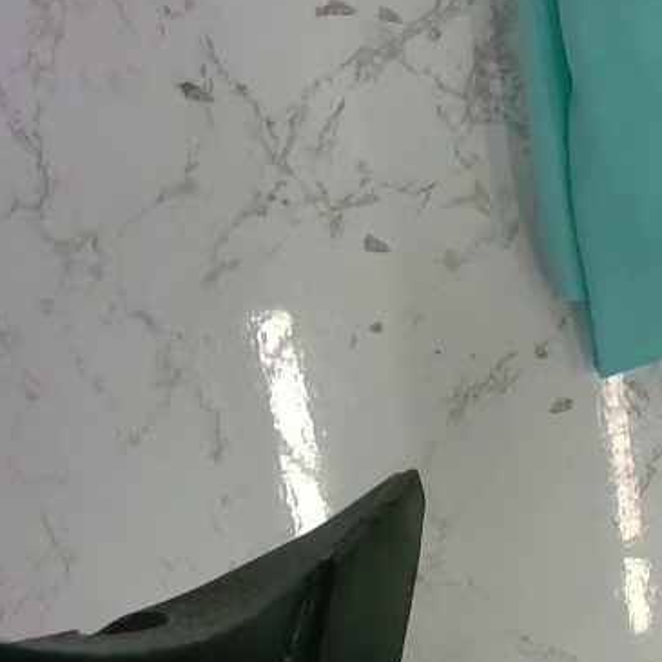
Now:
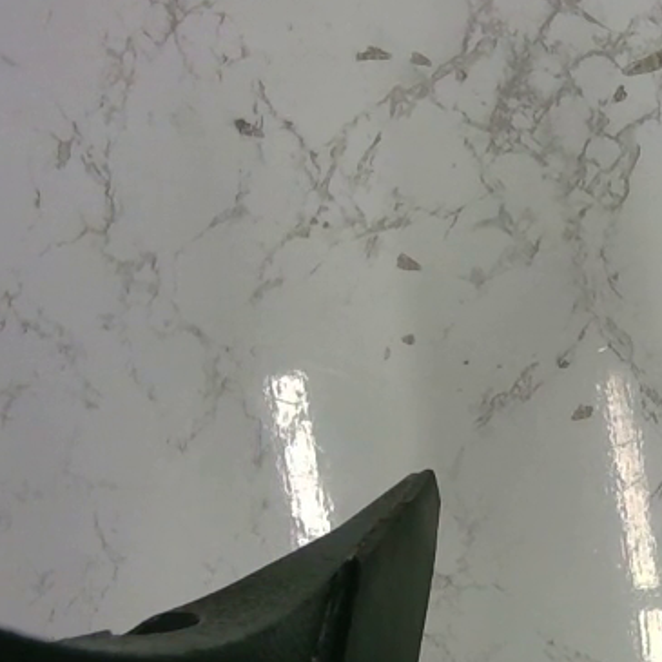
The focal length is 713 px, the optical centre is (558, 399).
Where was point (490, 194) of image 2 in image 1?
[465, 170]
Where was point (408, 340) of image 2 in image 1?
[376, 327]
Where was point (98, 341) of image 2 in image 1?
[38, 328]
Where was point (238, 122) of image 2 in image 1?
[184, 85]
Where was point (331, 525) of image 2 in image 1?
[300, 521]
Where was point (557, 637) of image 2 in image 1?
[531, 633]
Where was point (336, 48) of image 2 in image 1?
[293, 1]
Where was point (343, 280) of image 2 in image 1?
[305, 262]
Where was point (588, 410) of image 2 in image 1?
[567, 403]
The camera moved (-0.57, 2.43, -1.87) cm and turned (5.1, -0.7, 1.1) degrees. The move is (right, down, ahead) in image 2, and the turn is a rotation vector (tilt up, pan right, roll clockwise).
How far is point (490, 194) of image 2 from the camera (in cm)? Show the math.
Match in image 1: (465, 170)
Lens distortion: small
Corrected for the turn = (465, 170) rotated by (-5.1, 0.7, -1.1) degrees = (472, 240)
Disparity in y = 240 − 194 = 46 px
Pixels from centre = 240 − 399 = -159 px
Depth = (focal length × move down − pixels from centre × move ahead) / disparity = (713 × 2.43 − (-159) × (-1.87)) / 46 = (1732.59 − 297.33) / 46 = 1435.26 / 46 = 31.2 cm
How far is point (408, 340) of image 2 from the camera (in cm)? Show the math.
Match in image 1: (376, 327)
Lens distortion: small
Corrected for the turn = (376, 327) rotated by (-5.1, 0.7, -1.1) degrees = (385, 394)
Disparity in y = 394 − 340 = 54 px
Pixels from centre = 394 − 399 = -5 px
Depth = (focal length × move down − pixels from centre × move ahead) / disparity = (713 × 2.43 − (-5) × (-1.87)) / 54 = (1732.59 − 9.35) / 54 = 1723.24 / 54 = 31.9 cm
